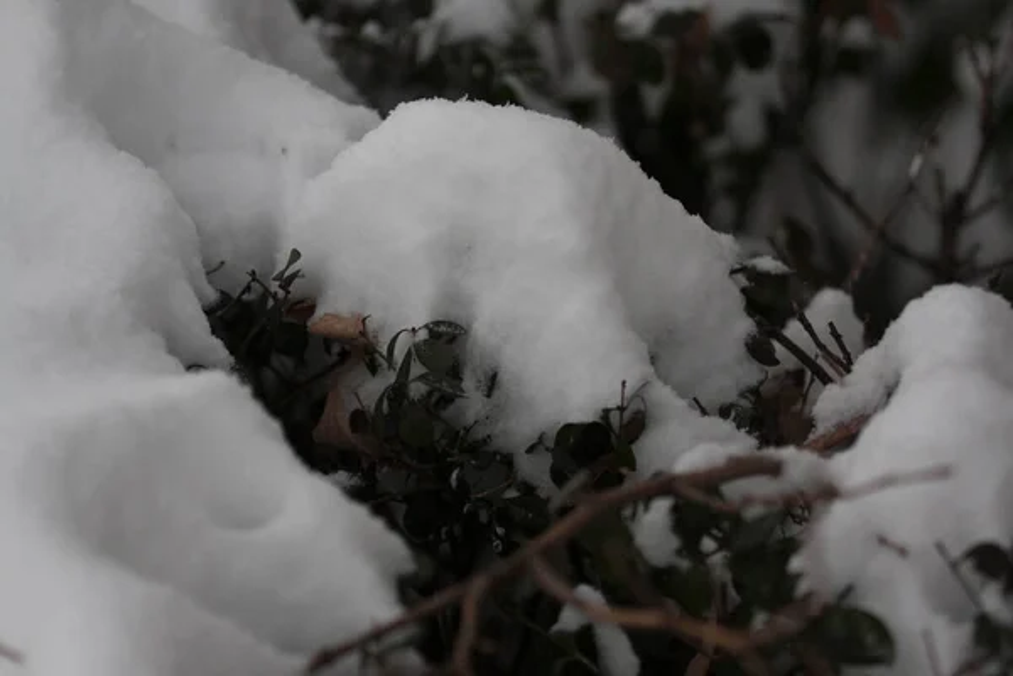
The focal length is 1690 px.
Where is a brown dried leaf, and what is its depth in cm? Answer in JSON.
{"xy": [340, 423], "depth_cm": 59.8}
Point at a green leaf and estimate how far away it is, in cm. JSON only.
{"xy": [855, 637], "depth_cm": 48.4}
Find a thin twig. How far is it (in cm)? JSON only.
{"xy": [549, 543], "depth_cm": 47.9}
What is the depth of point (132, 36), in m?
0.677
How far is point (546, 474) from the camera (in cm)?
60.7
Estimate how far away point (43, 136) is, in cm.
62.1
